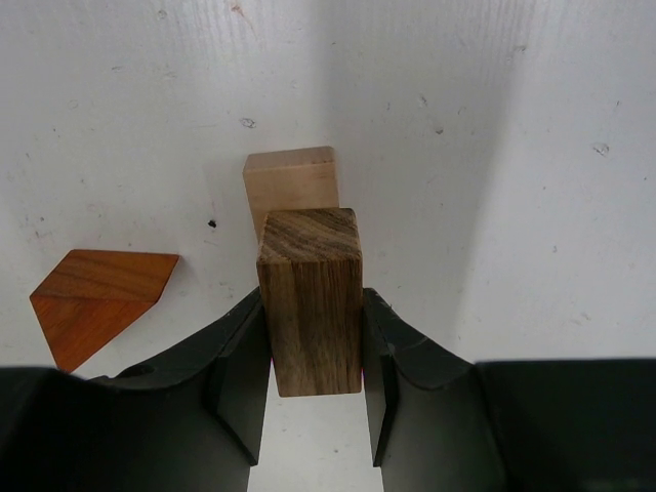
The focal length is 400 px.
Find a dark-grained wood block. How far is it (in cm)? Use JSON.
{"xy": [311, 255], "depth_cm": 11.0}
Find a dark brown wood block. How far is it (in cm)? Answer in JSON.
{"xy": [96, 292], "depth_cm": 13.5}
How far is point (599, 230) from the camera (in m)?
0.160
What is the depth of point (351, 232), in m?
0.118
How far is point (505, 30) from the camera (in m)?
0.119
